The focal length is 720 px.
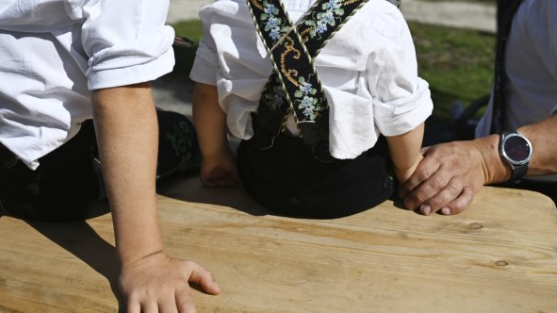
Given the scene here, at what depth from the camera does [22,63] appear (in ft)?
4.71

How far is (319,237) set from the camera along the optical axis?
1.65 meters

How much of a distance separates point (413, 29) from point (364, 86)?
874cm

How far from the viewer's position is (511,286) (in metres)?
1.45

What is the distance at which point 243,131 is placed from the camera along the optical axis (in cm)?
172

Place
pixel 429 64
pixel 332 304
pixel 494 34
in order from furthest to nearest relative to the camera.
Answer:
pixel 494 34 > pixel 429 64 > pixel 332 304

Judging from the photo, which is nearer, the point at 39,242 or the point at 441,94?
the point at 39,242

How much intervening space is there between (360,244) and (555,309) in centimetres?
43

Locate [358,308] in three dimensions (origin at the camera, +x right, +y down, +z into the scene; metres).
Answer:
(0.15, 0.28, 1.36)

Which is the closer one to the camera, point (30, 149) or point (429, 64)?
point (30, 149)

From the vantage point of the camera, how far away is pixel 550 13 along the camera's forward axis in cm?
204

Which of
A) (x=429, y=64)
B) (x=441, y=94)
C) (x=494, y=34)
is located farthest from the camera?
(x=494, y=34)

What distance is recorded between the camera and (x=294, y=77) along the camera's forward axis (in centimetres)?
153

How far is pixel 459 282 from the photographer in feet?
4.80

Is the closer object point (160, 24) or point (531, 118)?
point (160, 24)

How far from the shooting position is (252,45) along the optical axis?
1598mm

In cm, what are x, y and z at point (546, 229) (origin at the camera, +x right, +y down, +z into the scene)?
(63, 17, 172)

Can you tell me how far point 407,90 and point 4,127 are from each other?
868 millimetres

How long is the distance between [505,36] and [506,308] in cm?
116

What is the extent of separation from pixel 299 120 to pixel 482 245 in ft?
1.62

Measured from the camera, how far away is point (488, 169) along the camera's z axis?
1945 millimetres

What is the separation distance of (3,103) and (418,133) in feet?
3.02

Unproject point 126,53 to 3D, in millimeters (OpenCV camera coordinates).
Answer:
(-284, -193, 1343)
